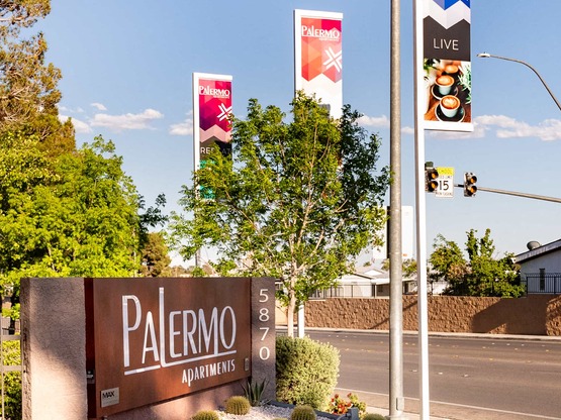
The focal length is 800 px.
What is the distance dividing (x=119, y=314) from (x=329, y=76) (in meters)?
9.81

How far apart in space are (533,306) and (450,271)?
6.78 metres

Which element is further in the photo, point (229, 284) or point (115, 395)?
point (229, 284)

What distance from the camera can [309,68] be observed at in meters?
17.4

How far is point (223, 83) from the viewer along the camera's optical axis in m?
20.1

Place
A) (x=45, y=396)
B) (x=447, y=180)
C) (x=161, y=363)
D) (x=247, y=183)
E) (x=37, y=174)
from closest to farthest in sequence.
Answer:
(x=45, y=396)
(x=161, y=363)
(x=447, y=180)
(x=247, y=183)
(x=37, y=174)

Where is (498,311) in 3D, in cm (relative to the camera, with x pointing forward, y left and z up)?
(4018, -1083, -504)

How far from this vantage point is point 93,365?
870 cm

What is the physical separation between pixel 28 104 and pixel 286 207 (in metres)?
11.7

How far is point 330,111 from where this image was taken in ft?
56.7

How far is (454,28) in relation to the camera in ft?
38.8

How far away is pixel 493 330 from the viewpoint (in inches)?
1589

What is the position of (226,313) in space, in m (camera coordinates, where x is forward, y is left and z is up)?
(11.45, 0.76, -1.48)

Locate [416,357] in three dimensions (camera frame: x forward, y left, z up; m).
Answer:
(26.89, -4.54, -4.93)

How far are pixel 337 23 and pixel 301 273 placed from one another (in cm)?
569

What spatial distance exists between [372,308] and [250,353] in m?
35.3

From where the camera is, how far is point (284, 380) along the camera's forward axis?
13.8 m

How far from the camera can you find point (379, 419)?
10.7m

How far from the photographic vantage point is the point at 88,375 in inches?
343

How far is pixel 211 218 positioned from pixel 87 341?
7.93 meters

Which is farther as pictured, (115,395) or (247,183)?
(247,183)

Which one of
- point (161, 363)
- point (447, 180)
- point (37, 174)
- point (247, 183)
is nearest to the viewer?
point (161, 363)

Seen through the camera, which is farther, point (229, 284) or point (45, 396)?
point (229, 284)
